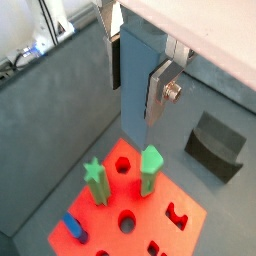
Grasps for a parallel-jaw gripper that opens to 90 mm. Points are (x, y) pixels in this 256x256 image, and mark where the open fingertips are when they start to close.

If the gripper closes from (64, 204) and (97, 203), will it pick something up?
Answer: No

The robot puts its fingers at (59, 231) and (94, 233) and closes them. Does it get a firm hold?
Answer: Yes

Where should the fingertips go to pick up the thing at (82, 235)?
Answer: [[69, 241], [83, 217]]

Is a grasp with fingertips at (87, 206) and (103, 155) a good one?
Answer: Yes

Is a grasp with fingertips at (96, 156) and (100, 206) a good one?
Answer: Yes

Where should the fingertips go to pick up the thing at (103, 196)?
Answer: [[82, 189], [110, 170]]

